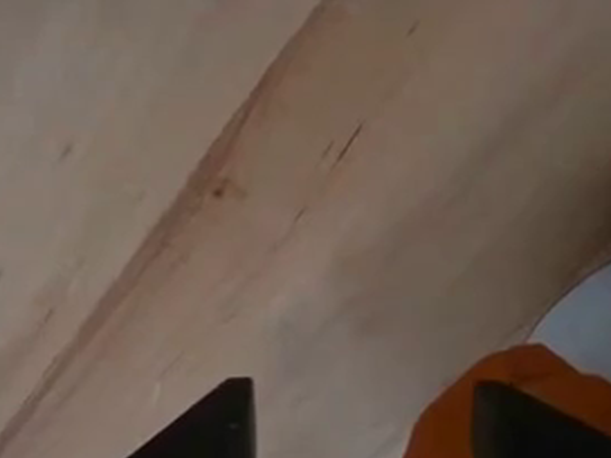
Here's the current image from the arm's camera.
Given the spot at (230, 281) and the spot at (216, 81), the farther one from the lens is the spot at (230, 281).
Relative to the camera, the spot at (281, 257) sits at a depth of 21 cm.
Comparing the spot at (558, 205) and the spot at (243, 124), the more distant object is the spot at (558, 205).
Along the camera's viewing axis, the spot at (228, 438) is 8 cm out.
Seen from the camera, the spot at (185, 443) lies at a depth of 8 cm.
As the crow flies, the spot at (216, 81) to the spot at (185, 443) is 11 cm.
